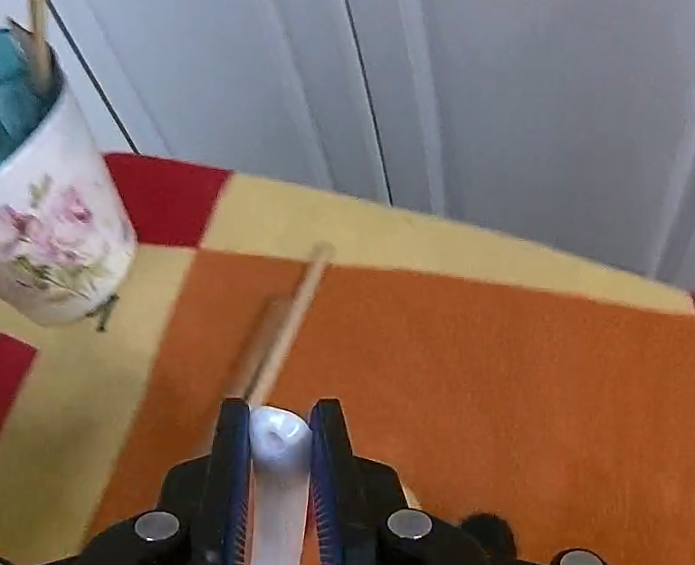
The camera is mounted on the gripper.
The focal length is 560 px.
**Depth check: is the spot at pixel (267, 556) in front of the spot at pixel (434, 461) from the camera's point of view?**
yes

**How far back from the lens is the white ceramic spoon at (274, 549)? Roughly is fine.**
The camera sees the white ceramic spoon at (274, 549) at a depth of 0.12 metres.

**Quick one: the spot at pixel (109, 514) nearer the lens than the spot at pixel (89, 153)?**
yes

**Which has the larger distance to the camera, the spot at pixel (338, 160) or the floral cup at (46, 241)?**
From the camera's viewpoint, the farther of the spot at pixel (338, 160) and the floral cup at (46, 241) is the spot at pixel (338, 160).

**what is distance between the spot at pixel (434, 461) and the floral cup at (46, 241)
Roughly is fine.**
A string stretched from the spot at pixel (434, 461) to the floral cup at (46, 241) would measure 0.21 metres.

